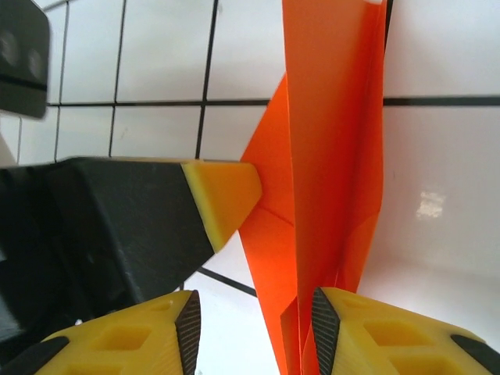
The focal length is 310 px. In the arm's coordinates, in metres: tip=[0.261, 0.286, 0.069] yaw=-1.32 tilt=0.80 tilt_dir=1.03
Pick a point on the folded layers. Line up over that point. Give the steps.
Folded layers: at (328, 141)
Going straight down, the gripper lands at: (326, 275)
Error right in the picture ~ 0.014 m
Error up in the picture ~ 0.052 m
Picture right, in the arm's axes = (cos(yaw), sin(yaw)) = (cos(-1.32), sin(-1.32)) = (0.248, -0.969)
Picture up, in the arm's axes = (-sin(yaw), cos(yaw)) = (0.969, 0.248)
Move = error right * picture right + error up * picture up = 0.014 * (0.248, -0.969) + 0.052 * (0.969, 0.248) = (0.054, -0.001) m
New position = tip + move = (0.261, 0.286) + (0.054, -0.001) = (0.315, 0.285) m
Length of the move = sqrt(0.054**2 + (-0.001)**2) = 0.054 m
Lined up to begin with (within 0.02 m)? 0.054 >= 0.02, so no
